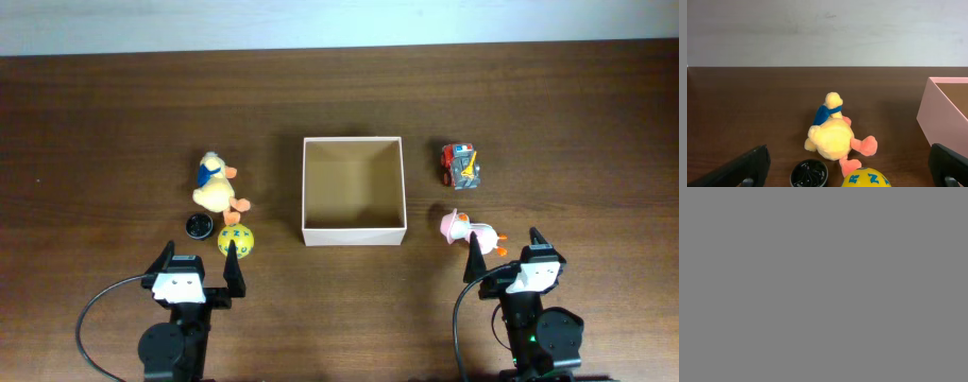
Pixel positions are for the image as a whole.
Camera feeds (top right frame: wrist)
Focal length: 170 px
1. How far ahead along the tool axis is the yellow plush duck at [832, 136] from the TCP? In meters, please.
Roughly 0.132 meters
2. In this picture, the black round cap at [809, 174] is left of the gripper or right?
Left
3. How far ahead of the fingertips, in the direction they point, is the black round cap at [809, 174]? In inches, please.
Roughly 3.5 inches
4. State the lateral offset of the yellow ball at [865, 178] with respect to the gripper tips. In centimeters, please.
Right 1.8 centimeters
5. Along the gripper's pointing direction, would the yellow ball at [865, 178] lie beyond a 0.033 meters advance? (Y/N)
Y
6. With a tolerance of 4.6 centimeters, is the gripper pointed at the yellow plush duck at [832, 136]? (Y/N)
N
